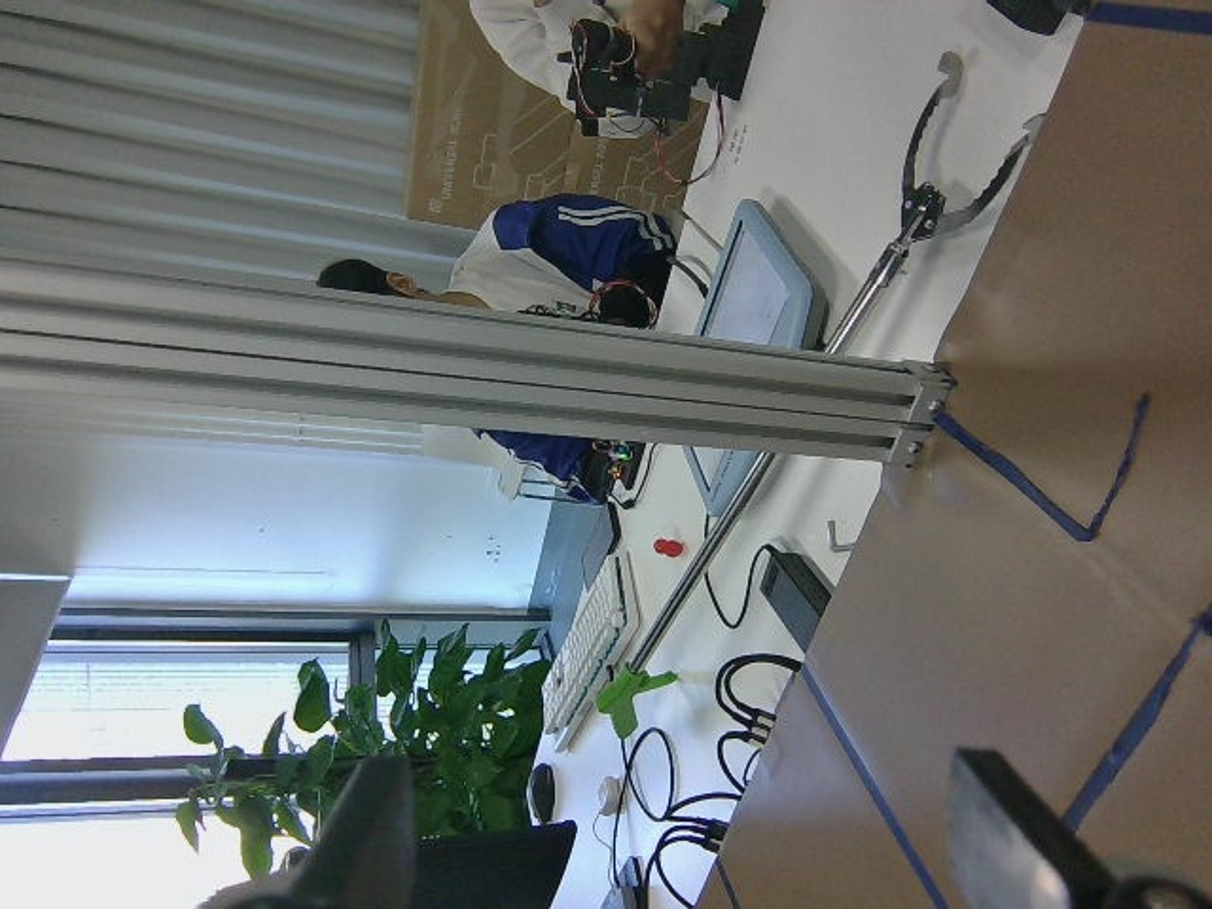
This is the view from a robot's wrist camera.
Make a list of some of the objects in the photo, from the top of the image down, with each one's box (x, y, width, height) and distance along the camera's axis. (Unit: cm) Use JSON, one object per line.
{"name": "metal reacher grabber tool", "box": [831, 51, 212, 288], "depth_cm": 68.3}
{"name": "tablet with grey frame", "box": [684, 199, 142, 318], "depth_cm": 91.4}
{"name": "silver aluminum extrusion bar", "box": [0, 258, 924, 204], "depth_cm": 41.3}
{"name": "black power adapter", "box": [759, 547, 74, 103], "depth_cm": 80.5}
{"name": "white keyboard", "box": [542, 553, 98, 197], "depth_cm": 127.9}
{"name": "black computer mouse", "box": [526, 763, 29, 61], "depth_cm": 159.0}

